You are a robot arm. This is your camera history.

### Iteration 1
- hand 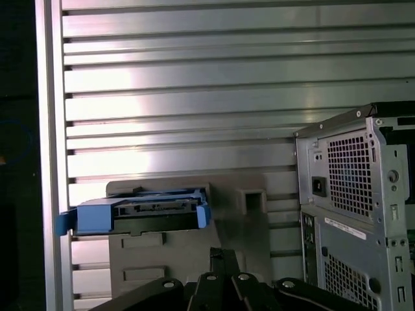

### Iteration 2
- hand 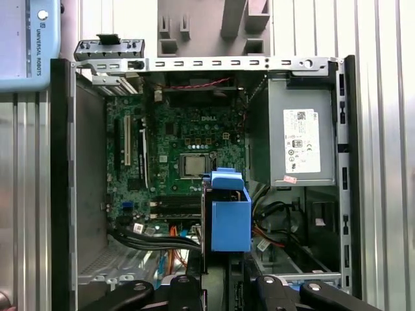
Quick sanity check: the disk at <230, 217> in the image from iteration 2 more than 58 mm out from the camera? Yes.
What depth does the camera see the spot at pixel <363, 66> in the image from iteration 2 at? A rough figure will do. About 476 mm.
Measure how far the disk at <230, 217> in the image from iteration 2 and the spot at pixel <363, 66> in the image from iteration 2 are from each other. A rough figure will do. About 490 mm.
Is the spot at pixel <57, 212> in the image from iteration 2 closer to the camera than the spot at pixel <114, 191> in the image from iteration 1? Yes.
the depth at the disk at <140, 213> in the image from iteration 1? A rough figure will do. About 201 mm.
